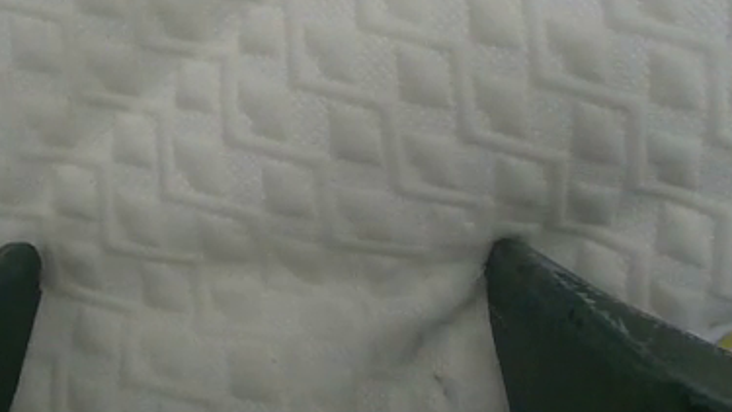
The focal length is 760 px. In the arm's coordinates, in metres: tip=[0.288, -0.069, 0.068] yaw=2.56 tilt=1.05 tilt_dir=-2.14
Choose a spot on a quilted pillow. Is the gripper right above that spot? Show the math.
Quilted pillow: at (295, 12)
Going straight down, the gripper lands at: (260, 263)
Offset right in the picture ≈ 0.007 m
Offset up in the picture ≈ 0.040 m
Picture right, in the arm's axes = (cos(yaw), sin(yaw)) = (cos(2.56), sin(2.56)) = (-0.836, 0.549)
Picture up, in the arm's axes = (-sin(yaw), cos(yaw)) = (-0.549, -0.836)
Move = offset right × picture right + offset up × picture up = 0.007 × (-0.836, 0.549) + 0.040 × (-0.549, -0.836) = (-0.028, -0.030) m
Target = tip + move = (0.288, -0.069) + (-0.028, -0.030) = (0.260, -0.099) m
Distance to move = √((-0.028)² + (-0.030)²) = 0.041 m
Lined up (within 0.02 m)? 0.041 ≥ 0.02, so no
